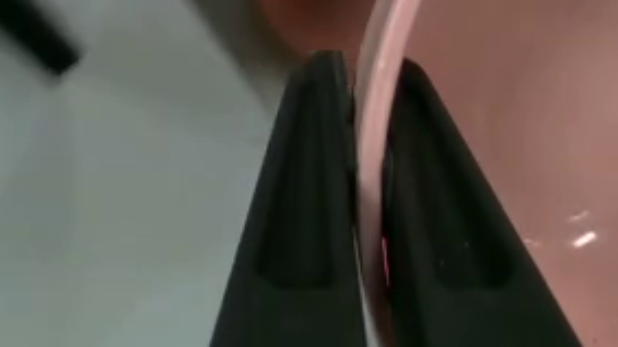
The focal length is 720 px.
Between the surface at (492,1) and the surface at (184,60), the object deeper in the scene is the surface at (184,60).
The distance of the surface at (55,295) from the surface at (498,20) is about 0.182 meters.
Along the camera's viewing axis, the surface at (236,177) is 0.280 meters out.
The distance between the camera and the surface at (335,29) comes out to 0.388 meters.
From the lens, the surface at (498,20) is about 0.146 meters away.
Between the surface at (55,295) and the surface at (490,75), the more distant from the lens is the surface at (55,295).
